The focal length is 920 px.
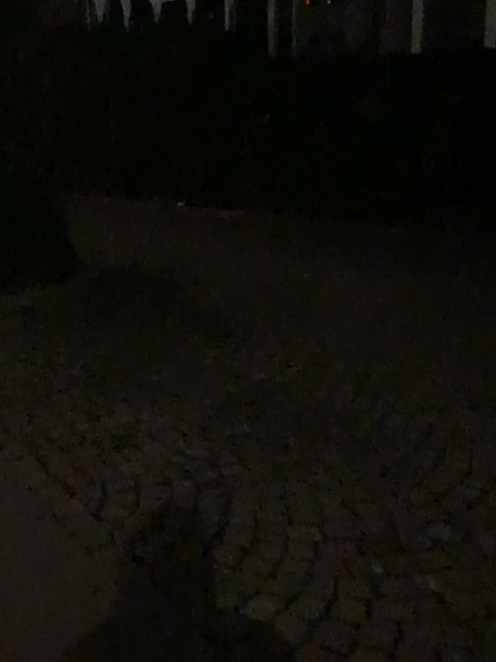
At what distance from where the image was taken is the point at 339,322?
477cm

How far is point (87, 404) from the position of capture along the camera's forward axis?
11.2 feet

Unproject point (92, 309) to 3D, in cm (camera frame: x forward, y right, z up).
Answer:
(468, -80, 11)

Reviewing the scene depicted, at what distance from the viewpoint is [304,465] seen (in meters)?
3.00

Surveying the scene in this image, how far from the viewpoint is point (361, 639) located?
2121mm

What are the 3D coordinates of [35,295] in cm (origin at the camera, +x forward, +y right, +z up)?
(485, -113, 18)

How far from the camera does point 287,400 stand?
11.7 ft

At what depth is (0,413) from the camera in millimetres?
3300

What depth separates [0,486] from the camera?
2771mm

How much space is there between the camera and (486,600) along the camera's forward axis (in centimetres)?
229

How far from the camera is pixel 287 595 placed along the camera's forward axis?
2.27 meters

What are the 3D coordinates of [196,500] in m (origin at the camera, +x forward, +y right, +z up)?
(2.74, -0.16, -0.51)
